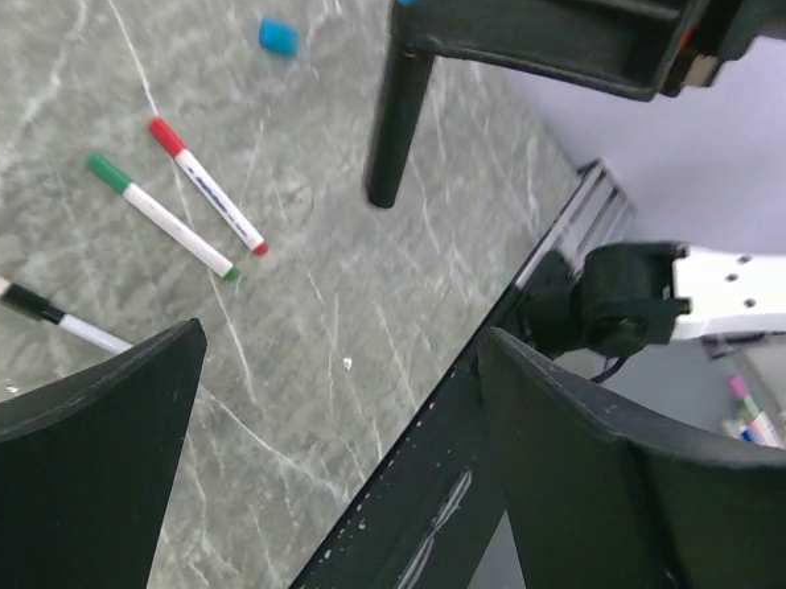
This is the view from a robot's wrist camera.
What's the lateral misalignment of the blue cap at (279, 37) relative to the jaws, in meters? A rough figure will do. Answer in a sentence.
Laterally, the blue cap at (279, 37) lies away from the gripper tips by 0.07 meters left.
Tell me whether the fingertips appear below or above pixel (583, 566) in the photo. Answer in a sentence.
The fingertips appear above pixel (583, 566) in the photo.
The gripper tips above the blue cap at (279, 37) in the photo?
No.
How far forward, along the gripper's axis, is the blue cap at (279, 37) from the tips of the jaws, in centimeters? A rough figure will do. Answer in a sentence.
The approach-axis offset between the TCP and the blue cap at (279, 37) is 36 centimeters.
